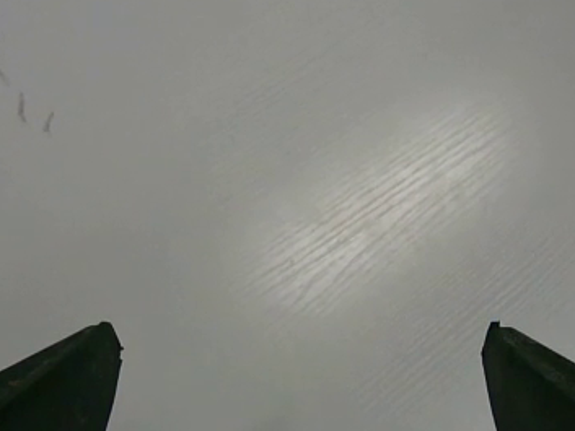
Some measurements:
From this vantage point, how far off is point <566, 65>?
42.2 centimeters.

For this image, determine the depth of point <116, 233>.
Roughly 36.8 centimeters from the viewpoint.

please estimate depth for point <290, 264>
Estimated at 37.4 centimeters.

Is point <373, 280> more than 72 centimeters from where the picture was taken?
No

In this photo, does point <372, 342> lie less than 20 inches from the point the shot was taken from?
Yes

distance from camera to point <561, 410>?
I'd say 9.8 centimeters.

